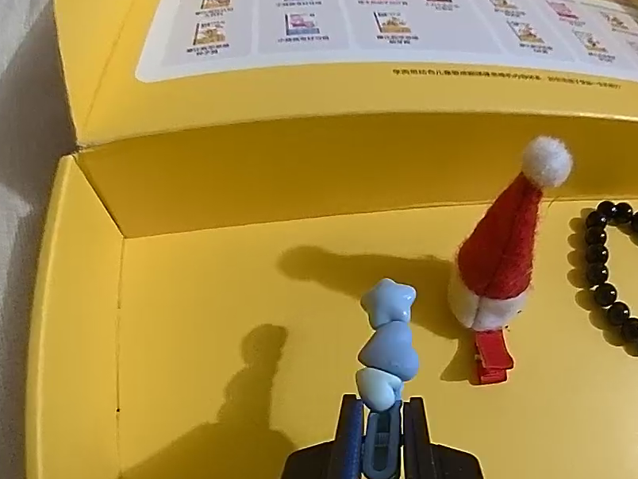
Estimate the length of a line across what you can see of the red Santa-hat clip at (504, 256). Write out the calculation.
True size: about 2.5 cm
Opposite edges: (461, 243), (533, 265)
Size in pixels = sqrt((533 - 461)^2 + (265 - 243)^2) = 75 px
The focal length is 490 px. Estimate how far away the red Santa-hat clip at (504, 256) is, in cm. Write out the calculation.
Distance = focal length * true size / size in pixels = 490 * 2.5 / 75 = 16.3 cm
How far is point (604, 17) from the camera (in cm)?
21.8
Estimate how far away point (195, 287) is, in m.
0.175
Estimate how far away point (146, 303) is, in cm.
17.0
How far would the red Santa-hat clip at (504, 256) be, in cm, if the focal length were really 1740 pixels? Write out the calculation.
Distance = focal length * true size / size in pixels = 1740 * 2.5 / 75 = 58.0 cm
